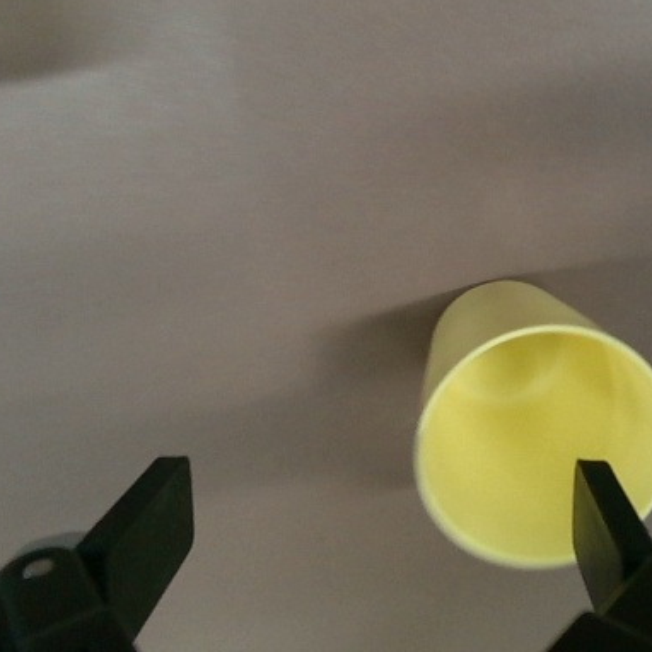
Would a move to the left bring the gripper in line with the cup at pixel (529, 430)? nope
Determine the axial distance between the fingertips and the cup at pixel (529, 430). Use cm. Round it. 9 centimeters in the pointing direction.
